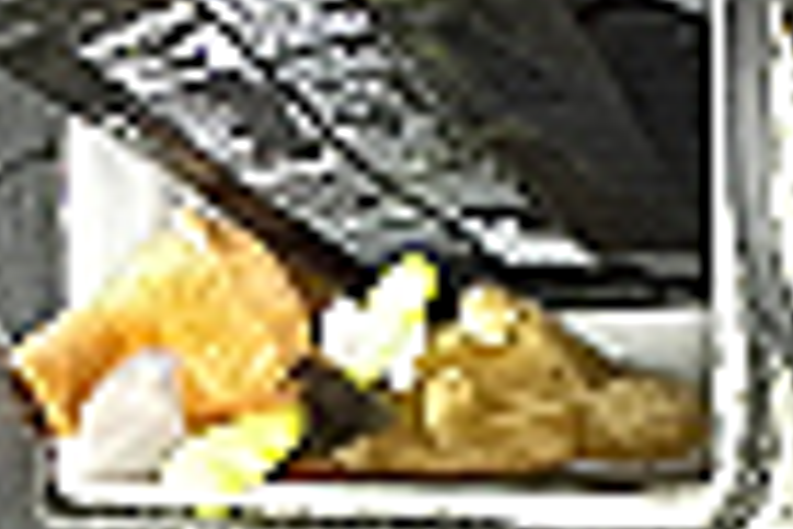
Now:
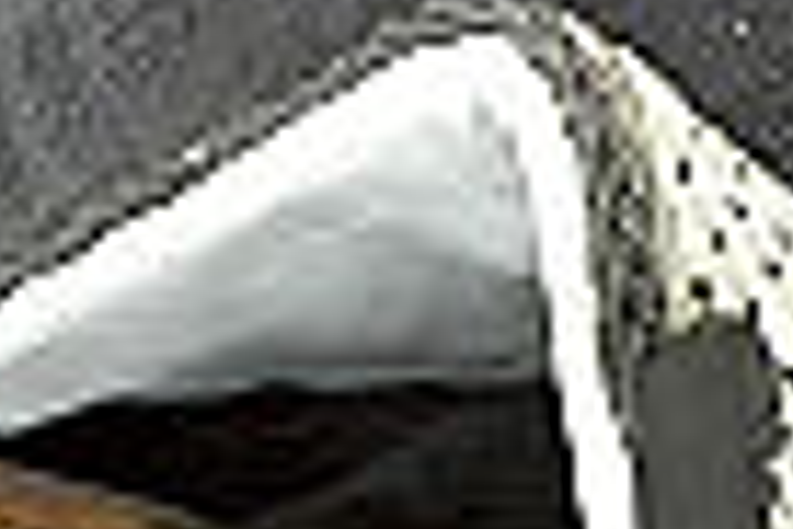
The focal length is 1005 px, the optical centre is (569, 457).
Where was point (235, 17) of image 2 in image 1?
out of view
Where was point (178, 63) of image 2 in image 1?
out of view
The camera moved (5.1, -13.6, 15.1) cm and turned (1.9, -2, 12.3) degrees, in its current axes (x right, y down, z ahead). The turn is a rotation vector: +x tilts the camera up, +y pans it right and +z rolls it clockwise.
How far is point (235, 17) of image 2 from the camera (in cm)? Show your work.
Same point in image 1: out of view, so can't triangulate
Estimated depth ≈ 48.0 cm
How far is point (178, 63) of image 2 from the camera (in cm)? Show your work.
Same point in image 1: out of view, so can't triangulate
Estimated depth ≈ 50.0 cm
